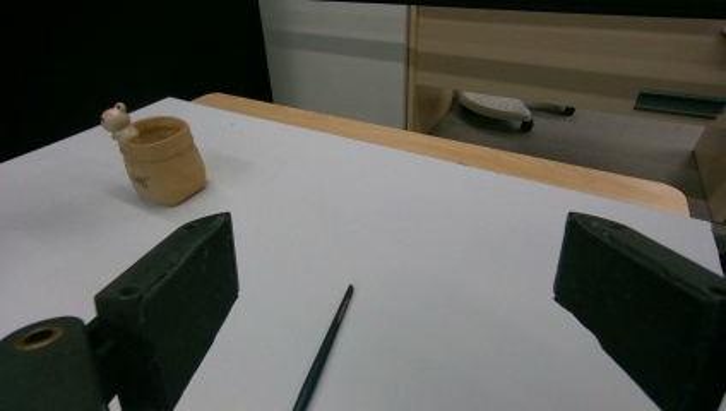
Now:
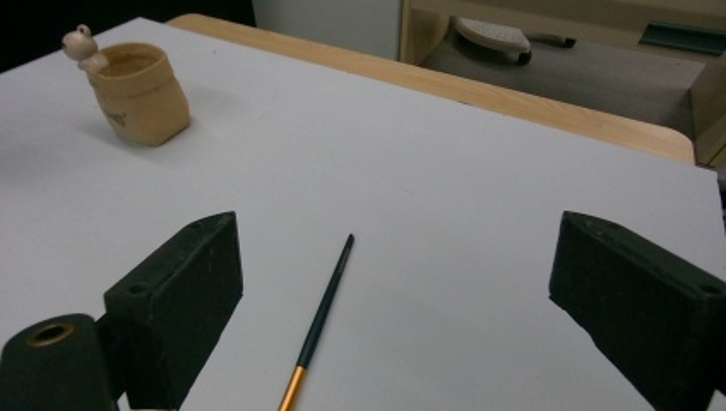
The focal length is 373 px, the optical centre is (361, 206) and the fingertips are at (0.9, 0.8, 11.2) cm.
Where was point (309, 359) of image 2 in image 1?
[305, 407]
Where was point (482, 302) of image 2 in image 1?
[479, 348]
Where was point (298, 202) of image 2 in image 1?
[301, 256]
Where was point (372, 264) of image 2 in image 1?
[370, 313]
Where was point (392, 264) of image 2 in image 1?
[390, 313]
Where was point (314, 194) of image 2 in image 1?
[316, 248]
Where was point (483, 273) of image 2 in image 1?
[480, 320]
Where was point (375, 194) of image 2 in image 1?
[375, 247]
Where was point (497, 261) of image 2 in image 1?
[494, 308]
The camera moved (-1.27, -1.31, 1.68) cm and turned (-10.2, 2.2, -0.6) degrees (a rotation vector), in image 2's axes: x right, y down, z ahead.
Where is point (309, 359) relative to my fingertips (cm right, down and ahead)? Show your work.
Match in image 1: (305, 407)
Lens distortion: small
Corrected for the turn = (305, 407) rotated by (10.2, -2.2, 0.6) degrees = (293, 328)
Disparity in y = 328 - 359 = -31 px
Pixels from centre = 328 - 206 = 122 px
Depth = (focal length · move down - pixels from centre · move ahead) / disparity = (373 · (-1.31) - 122 · 1.68) / (-31) = (-488.63 - 204.96) / (-31) = -693.59 / (-31) = 22.4 cm
Right of the camera = (x - centre x) · depth / focal length = (309 - 361) · 22.4 / 373 = -3.1 cm
Down from the camera = (y - centre y) · depth / focal length = (359 - 206) · 22.4 / 373 = 9.2 cm
From the fingertips = (right, down, depth) - fingertips = (-3.1, 9.2, 22.4) - (0.9, 0.8, 11.2) = (-4.0, 8.4, 11.2) cm
Between the fingers? no
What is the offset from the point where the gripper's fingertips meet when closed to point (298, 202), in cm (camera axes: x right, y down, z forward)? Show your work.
Match in image 1: (301, 256)
Lens distortion: small, but there's too little parallax to triangulate reliably
Depth by eye ≈ 32.5 cm
Right of the camera = (x - centre x) · depth / focal length = (298 - 361) · 32.5 / 373 = -5.5 cm
Down from the camera = (y - centre y) · depth / focal length = (202 - 206) · 32.5 / 373 = -0.3 cm
From the fingertips = (right, down, depth) - fingertips = (-5.5, -0.3, 32.5) - (0.9, 0.8, 11.2) = (-6.4, -1.1, 21.3) cm
Between the fingers? no
